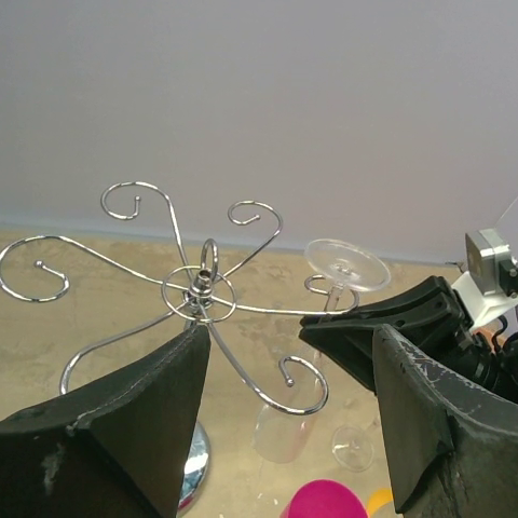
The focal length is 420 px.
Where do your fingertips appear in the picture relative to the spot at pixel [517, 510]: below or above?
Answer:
above
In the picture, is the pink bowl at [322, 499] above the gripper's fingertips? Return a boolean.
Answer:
false
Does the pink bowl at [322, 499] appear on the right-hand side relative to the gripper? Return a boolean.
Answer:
true
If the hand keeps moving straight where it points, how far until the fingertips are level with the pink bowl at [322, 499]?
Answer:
2.4 cm
